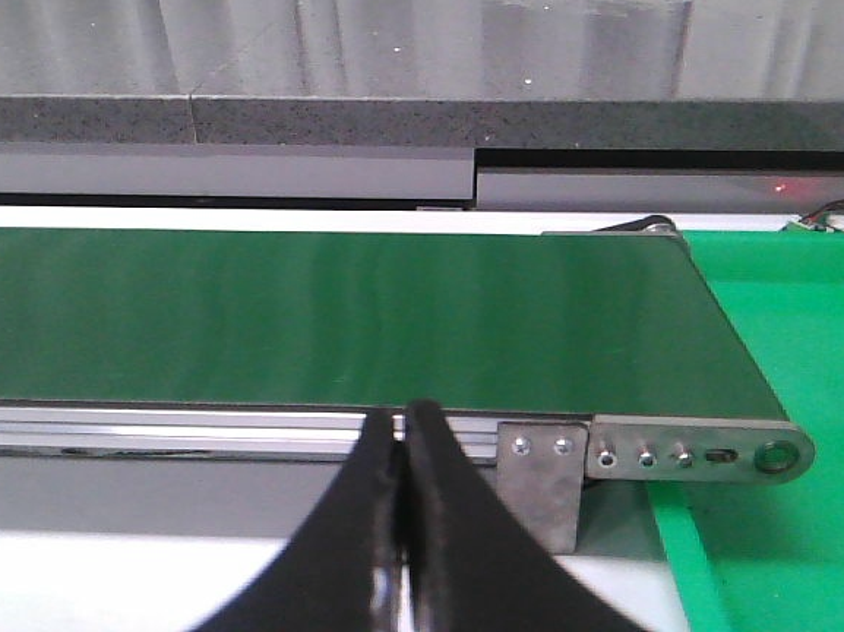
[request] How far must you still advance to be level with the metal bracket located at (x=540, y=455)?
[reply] About 13.6 cm.
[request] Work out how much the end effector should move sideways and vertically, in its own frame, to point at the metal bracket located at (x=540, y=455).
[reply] 5.1 cm to the right; 9.5 cm down.
